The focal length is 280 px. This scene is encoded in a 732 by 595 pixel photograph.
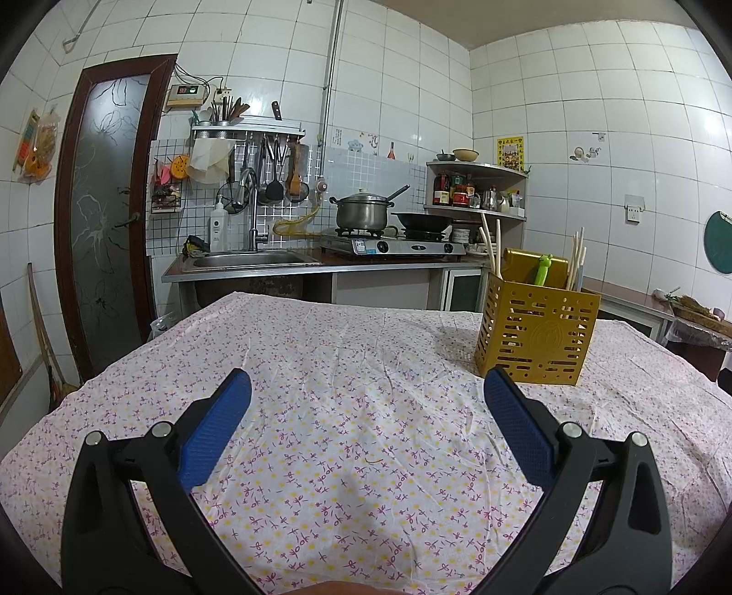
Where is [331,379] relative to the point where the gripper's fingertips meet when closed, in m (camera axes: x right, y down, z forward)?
(-0.039, 0.064, 0.178)

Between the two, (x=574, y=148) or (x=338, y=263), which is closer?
(x=338, y=263)

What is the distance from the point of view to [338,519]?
0.454 ft

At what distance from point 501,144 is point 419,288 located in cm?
147.1

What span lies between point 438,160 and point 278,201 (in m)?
1.210

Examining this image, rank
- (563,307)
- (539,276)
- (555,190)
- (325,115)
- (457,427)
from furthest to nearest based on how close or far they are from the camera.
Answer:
(555,190) > (325,115) > (539,276) > (563,307) > (457,427)

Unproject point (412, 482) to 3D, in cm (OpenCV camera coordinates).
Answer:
(3.5, 14.3, 17.5)

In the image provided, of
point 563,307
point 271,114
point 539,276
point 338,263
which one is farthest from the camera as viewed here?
point 271,114

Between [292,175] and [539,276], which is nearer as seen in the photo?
[539,276]

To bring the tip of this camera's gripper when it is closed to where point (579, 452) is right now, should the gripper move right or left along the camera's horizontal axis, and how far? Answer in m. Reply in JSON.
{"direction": "right", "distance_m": 0.058}

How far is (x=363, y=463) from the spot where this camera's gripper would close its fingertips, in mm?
117

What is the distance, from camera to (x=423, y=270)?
135.8cm

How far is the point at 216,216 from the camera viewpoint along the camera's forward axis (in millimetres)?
1197

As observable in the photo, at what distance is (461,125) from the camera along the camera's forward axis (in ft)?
6.419

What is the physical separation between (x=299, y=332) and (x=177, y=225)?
1180 mm

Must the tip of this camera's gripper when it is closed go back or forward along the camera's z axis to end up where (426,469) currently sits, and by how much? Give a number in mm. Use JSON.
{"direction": "forward", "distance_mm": 57}

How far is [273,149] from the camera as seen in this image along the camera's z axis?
1.251 meters

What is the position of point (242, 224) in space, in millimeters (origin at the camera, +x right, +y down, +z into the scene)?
(-628, -344, 1312)

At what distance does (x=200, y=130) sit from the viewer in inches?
39.50

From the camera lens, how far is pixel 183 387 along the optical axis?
0.810ft

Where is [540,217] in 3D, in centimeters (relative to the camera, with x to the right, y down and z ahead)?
(122.2, -52.5, 165.5)

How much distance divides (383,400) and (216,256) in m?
1.082

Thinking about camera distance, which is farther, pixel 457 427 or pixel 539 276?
pixel 539 276

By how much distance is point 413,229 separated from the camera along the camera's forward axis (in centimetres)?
149.2

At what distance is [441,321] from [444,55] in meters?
2.428

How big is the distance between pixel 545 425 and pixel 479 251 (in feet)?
6.385

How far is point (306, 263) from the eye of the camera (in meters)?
1.012
